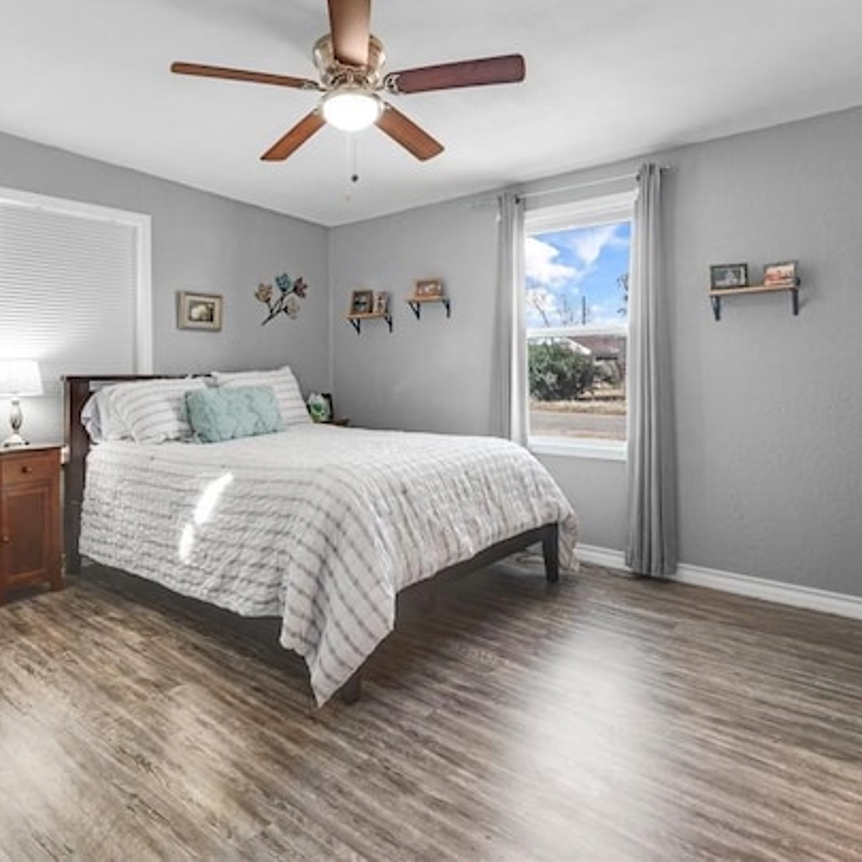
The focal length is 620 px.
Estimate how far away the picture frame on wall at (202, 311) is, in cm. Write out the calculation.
Endpoints: (176, 311), (223, 311)
Real size ≈ 33.9 cm
Apparent size = 223 - 176 = 47 px
Depth = focal length · real size / apparent size = 620 · 33.9 / 47 = 447.2 cm
